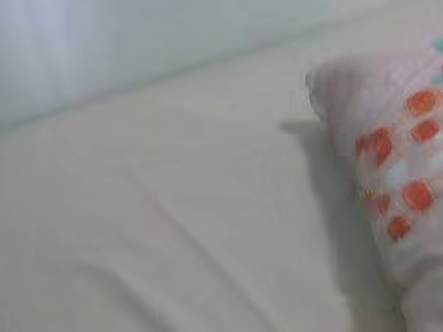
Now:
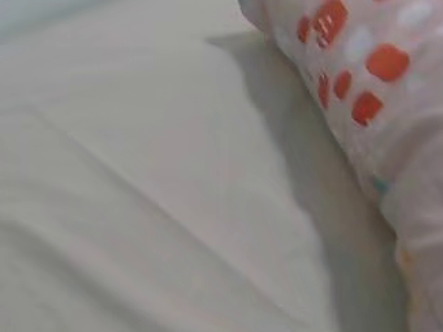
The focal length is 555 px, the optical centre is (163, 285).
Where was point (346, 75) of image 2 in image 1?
[387, 197]
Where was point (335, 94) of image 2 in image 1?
[377, 209]
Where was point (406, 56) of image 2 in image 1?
[431, 196]
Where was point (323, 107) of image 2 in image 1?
[368, 214]
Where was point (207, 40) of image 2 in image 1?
[279, 125]
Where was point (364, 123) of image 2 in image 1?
[395, 239]
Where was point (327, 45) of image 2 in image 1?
[375, 168]
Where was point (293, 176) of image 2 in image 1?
[337, 263]
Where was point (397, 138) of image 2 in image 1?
[415, 259]
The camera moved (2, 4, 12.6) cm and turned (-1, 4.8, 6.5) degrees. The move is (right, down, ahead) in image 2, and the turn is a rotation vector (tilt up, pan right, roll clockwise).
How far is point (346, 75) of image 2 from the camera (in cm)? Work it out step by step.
Match in image 1: (387, 197)
Lens distortion: small
With the camera's turn undone = (387, 197) rotated by (1, -4.8, -6.5) degrees = (324, 168)
Parallax in y = 168 - 75 = 93 px
Pixels from centre = 168 - 285 = -117 px
Depth = (focal length · move down - pixels from centre · move ahead) / parallax = (555 · 4 - (-117) · 12.6) / 93 = (2220 - (-1474.2)) / 93 = 3694.2 / 93 = 39.7 cm
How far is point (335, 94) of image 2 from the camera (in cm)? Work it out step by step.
Match in image 1: (377, 209)
Lens distortion: small
With the camera's turn undone = (377, 209) rotated by (1, -4.8, -6.5) degrees = (316, 181)
Parallax in y = 181 - 94 = 87 px
Pixels from centre = 181 - 285 = -104 px
Depth = (focal length · move down - pixels from centre · move ahead) / parallax = (555 · 4 - (-104) · 12.6) / 87 = (2220 - (-1310.4)) / 87 = 3530.4 / 87 = 40.6 cm
